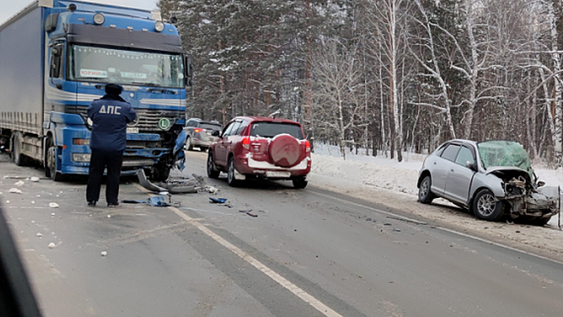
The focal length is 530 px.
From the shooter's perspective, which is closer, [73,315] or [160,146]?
[73,315]

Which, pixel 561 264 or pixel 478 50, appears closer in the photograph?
pixel 561 264

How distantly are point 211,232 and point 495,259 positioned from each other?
3977 millimetres

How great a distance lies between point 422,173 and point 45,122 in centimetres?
908

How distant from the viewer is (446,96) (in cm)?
2745

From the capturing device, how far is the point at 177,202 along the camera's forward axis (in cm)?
1030

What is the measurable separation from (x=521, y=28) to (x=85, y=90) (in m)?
25.9

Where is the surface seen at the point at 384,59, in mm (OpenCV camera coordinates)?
(6904, -6625, 35418)

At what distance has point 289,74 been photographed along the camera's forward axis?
39.7 metres

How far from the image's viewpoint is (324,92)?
30396 millimetres

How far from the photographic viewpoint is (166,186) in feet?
39.0

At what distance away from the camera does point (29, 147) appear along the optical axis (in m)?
14.4

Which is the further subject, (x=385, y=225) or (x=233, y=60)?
(x=233, y=60)

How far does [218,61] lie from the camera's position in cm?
4086

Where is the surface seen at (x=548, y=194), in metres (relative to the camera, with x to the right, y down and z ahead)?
(5.31, 0.71, 10.49)

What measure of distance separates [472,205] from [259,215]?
465cm

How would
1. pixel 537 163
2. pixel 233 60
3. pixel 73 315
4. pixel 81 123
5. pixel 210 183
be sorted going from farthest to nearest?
pixel 233 60, pixel 537 163, pixel 210 183, pixel 81 123, pixel 73 315

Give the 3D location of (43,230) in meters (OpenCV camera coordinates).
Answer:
(-3.27, 1.00, 7.37)

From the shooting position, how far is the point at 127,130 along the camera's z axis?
39.7 ft

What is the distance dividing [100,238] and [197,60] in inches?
1631

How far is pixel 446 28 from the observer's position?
3180 cm

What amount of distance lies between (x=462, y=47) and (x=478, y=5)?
388 centimetres

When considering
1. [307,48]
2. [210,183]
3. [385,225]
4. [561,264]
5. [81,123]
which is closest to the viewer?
[561,264]
